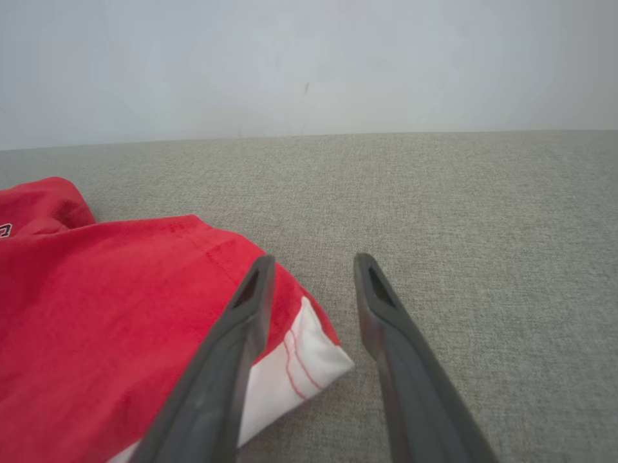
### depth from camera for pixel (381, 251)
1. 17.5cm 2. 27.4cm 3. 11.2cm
1.

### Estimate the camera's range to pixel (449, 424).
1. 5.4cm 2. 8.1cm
1.

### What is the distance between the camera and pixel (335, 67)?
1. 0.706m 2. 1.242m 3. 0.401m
3.

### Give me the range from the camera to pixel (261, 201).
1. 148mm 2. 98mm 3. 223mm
3.

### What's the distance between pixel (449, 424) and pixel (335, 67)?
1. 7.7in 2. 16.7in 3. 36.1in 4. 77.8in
2.

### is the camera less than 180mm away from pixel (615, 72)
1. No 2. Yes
1.

